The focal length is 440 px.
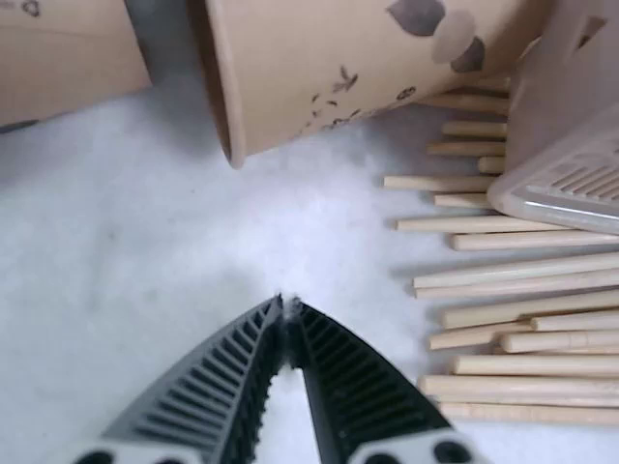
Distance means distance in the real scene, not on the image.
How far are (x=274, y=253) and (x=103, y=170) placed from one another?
0.208ft

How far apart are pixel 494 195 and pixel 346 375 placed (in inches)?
3.07

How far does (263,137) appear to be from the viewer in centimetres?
12.2

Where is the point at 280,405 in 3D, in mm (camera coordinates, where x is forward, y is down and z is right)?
(134, 53, -8)

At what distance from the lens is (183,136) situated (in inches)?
5.86

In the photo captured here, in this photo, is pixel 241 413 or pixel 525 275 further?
pixel 525 275

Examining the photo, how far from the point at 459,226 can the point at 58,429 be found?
13.9cm

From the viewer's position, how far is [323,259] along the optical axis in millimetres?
143

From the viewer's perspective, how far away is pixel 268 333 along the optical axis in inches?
4.38

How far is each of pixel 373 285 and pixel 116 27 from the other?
104mm

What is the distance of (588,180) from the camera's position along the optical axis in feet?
0.386

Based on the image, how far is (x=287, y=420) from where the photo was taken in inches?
5.23

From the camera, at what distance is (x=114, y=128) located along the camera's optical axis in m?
0.148

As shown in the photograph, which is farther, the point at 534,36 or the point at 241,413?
the point at 534,36

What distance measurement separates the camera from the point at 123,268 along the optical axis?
0.140 m

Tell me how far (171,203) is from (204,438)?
0.085 m

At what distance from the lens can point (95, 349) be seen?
0.135m

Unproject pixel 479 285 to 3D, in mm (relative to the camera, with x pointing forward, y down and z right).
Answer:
(139, 17, 54)

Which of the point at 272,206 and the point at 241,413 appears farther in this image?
the point at 272,206

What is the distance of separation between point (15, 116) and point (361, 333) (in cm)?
12.1

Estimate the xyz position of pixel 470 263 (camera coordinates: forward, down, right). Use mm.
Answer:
(145, 10, 54)
